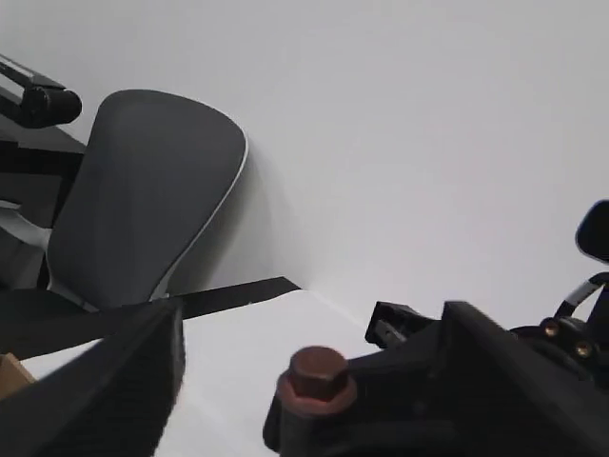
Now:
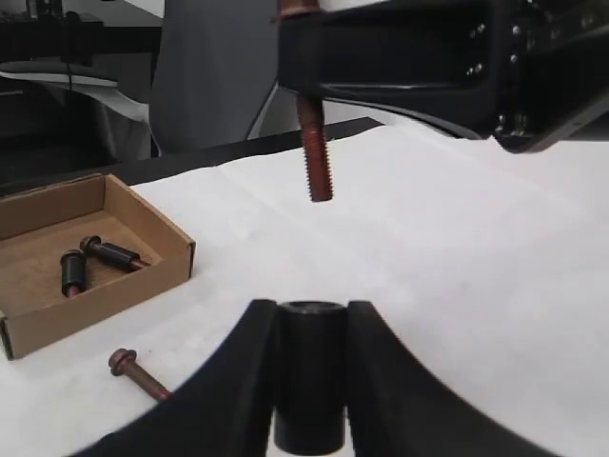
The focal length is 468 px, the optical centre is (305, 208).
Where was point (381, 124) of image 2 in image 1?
[297, 287]
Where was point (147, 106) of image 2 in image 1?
[47, 231]
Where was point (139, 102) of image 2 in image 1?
[39, 226]
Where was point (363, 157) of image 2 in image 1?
[279, 327]
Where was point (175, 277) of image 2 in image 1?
out of view
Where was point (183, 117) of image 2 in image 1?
[88, 251]
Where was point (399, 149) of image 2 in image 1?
[312, 319]
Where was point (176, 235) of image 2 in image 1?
hidden
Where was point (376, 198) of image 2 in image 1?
hidden
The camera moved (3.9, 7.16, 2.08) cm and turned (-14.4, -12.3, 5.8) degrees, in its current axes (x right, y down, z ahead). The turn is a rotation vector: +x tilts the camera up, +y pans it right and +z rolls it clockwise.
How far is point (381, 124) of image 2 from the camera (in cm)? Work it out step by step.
In image 1: (297, 287)
Lens distortion: small
With the camera's turn undone = (297, 287) rotated by (14.4, 12.3, -5.8) degrees = (401, 164)
Parallax in y = 164 − 124 = 40 px
Pixels from centre = 164 − 208 = -44 px
Depth = (focal length × move down − pixels from centre × move ahead) / parallax = (468 × 7.16 − (-44) × 2.08) / 40 = (3350.88 − (-91.52)) / 40 = 3442.4 / 40 = 86.1 cm
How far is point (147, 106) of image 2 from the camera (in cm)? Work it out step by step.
In image 1: (47, 231)
Lens distortion: small
With the camera's turn undone = (47, 231) rotated by (14.4, 12.3, -5.8) degrees = (161, 134)
Parallax in y = 134 − 106 = 28 px
Pixels from centre = 134 − 208 = -74 px
Depth = (focal length × move down − pixels from centre × move ahead) / parallax = (468 × 7.16 − (-74) × 2.08) / 28 = (3350.88 − (-153.92)) / 28 = 3504.8 / 28 = 125.2 cm
